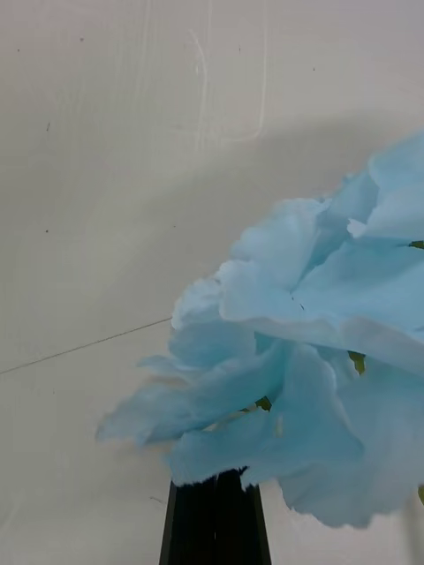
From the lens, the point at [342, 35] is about 0.126 m away.
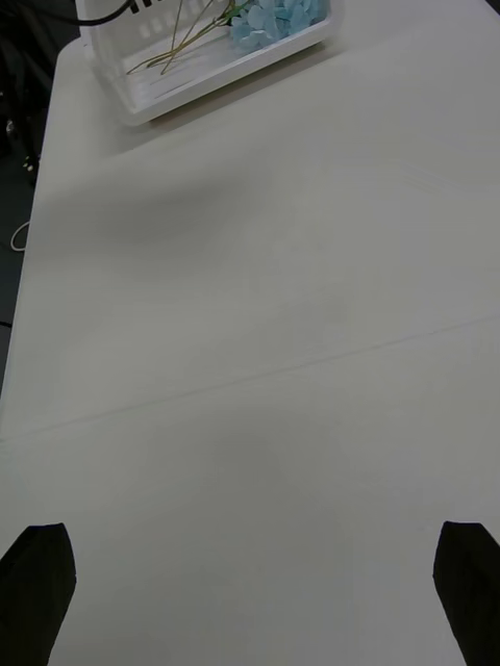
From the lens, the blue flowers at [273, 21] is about 0.620 m away.
